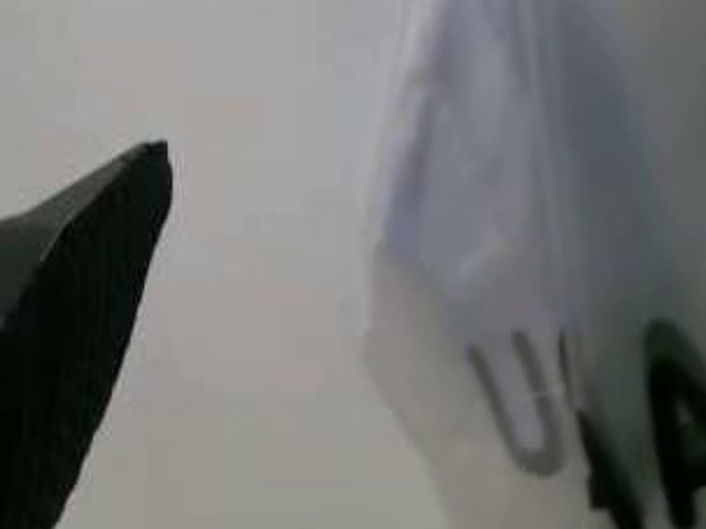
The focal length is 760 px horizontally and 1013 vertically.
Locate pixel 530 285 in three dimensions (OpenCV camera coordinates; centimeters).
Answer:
(4.1, 0.3, 17.7)

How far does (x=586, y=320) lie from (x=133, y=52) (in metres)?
0.159

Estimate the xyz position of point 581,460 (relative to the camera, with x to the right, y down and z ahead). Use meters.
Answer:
(0.056, 0.036, 0.187)

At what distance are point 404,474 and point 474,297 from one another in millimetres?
86

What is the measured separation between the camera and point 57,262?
9.3 centimetres

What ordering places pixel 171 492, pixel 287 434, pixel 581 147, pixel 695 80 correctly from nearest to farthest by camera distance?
pixel 695 80, pixel 581 147, pixel 287 434, pixel 171 492

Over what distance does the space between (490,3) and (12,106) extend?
21.1cm

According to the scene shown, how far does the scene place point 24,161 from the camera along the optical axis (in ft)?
1.001

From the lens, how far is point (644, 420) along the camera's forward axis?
0.163 metres

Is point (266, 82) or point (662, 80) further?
point (266, 82)

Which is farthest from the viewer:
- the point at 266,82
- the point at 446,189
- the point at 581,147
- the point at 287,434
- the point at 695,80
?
the point at 287,434

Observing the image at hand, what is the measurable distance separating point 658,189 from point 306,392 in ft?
0.517

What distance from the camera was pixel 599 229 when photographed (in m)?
0.154

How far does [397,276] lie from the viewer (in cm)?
20.8

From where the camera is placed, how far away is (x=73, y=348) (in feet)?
0.318

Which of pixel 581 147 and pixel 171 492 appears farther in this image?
pixel 171 492

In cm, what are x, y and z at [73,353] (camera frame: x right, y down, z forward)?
(-3.4, 0.8, 9.7)

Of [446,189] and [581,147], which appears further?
[446,189]

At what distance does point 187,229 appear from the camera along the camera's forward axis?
0.269 meters

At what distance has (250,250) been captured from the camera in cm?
25.6

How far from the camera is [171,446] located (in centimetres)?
33.3

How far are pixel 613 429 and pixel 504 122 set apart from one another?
57mm

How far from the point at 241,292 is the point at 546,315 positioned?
0.406 ft
